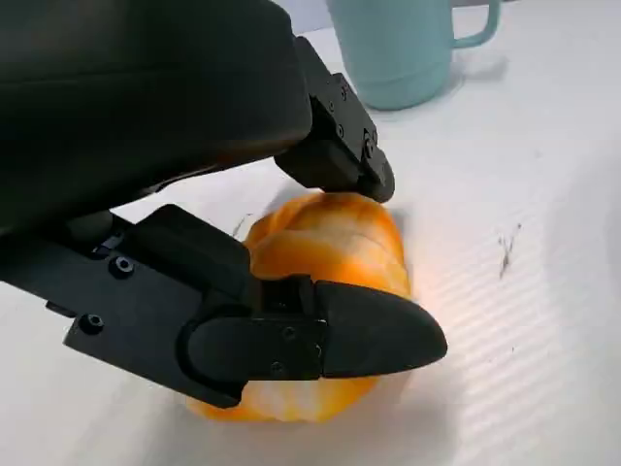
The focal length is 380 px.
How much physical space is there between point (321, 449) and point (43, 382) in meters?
0.144

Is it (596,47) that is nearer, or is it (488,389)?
(488,389)

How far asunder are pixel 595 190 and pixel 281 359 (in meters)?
0.158

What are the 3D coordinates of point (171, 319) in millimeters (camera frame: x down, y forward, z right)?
(18, 79, -30)

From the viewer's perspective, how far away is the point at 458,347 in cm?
13.2

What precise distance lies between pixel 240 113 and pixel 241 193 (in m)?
0.185

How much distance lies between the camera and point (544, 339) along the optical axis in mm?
125

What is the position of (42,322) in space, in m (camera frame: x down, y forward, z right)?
(0.050, 0.215, -0.155)

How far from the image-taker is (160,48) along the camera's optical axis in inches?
2.38

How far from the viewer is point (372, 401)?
0.128 meters

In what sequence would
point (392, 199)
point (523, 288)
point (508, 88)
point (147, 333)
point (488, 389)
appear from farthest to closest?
1. point (508, 88)
2. point (392, 199)
3. point (523, 288)
4. point (488, 389)
5. point (147, 333)

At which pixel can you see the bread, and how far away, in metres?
(342,247), 0.127 metres

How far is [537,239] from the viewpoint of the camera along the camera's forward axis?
0.509ft

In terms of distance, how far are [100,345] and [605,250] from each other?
16.6 centimetres

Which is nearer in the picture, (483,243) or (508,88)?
(483,243)

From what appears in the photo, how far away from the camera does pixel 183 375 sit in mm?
81

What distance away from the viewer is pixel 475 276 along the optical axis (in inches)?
5.97

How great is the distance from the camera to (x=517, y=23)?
1.036 ft
